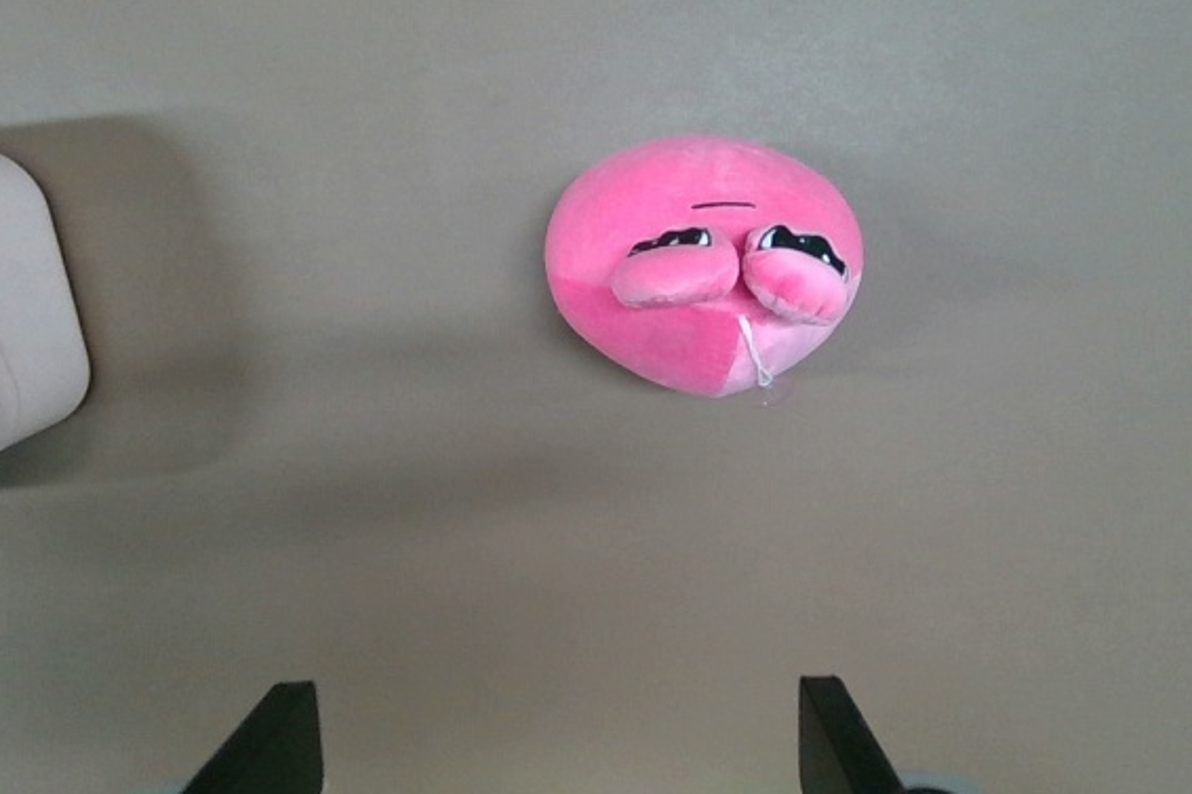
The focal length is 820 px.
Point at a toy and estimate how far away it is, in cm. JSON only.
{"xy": [700, 255], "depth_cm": 38.0}
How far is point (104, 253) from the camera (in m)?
0.575
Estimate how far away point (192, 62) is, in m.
0.542
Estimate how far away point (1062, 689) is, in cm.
63.1
